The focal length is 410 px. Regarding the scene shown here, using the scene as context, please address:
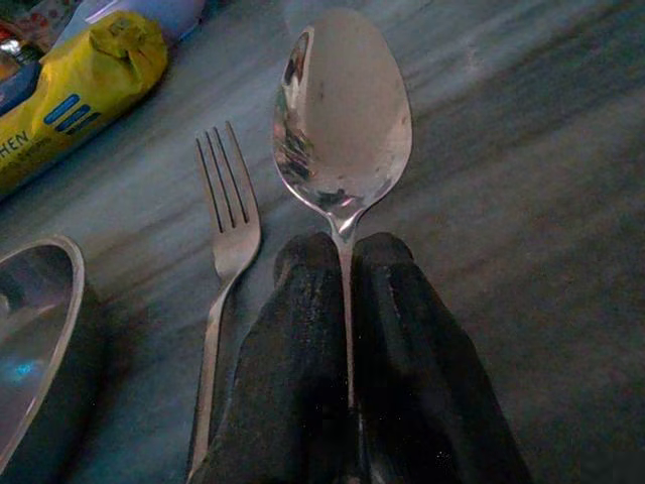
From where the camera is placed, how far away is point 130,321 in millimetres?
159

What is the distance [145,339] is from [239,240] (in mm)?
49

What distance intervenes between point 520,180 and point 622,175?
0.071 ft

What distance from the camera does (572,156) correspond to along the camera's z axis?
0.10 m

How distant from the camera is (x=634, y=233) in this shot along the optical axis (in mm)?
86

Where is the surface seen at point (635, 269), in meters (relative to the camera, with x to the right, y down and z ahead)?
(0.063, 0.006, 0.081)

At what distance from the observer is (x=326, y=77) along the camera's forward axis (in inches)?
4.66

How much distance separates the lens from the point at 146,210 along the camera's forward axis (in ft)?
0.70

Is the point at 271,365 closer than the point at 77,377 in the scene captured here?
Yes

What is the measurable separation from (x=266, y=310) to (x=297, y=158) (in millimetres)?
59

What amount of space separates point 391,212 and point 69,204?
0.26 meters

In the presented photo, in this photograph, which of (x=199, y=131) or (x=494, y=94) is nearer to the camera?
(x=494, y=94)

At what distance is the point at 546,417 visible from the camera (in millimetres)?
74

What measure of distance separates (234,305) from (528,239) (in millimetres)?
90

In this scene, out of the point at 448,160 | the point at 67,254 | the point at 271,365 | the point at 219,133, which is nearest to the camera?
the point at 271,365

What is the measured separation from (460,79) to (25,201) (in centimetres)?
36.4

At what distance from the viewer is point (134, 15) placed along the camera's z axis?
34.4 centimetres

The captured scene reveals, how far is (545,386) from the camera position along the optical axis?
77mm

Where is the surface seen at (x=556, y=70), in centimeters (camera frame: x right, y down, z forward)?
(7.2, -5.1, 12.4)

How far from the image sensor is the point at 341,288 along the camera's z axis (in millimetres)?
75

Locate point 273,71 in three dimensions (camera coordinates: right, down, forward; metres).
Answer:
(-0.029, -0.099, 0.243)

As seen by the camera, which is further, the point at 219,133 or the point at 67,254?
the point at 219,133

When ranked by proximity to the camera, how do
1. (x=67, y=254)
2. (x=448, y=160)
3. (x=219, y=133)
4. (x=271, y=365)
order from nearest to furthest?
(x=271, y=365)
(x=448, y=160)
(x=67, y=254)
(x=219, y=133)
